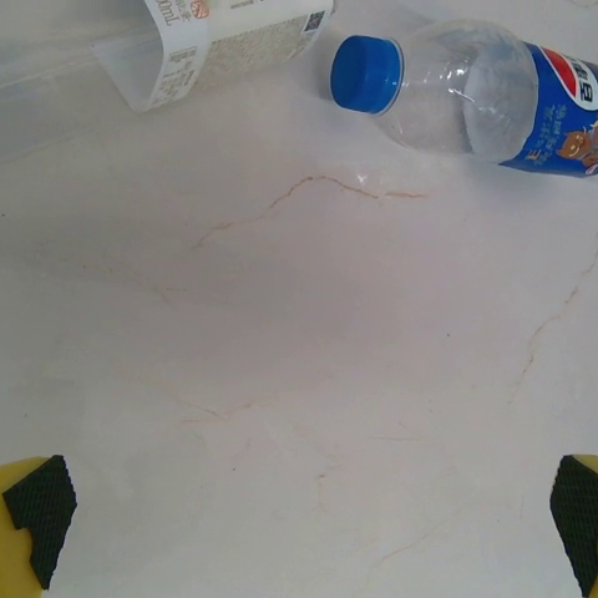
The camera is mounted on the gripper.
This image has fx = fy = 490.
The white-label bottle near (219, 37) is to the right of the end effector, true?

No.

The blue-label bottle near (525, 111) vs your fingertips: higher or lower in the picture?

Higher.

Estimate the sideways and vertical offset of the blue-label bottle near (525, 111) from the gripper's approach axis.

Right: 10.4 centimetres, up: 5.2 centimetres.

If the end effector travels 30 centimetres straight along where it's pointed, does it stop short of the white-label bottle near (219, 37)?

No.

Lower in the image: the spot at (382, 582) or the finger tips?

The spot at (382, 582).

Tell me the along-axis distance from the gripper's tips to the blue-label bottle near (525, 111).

17.9 centimetres.

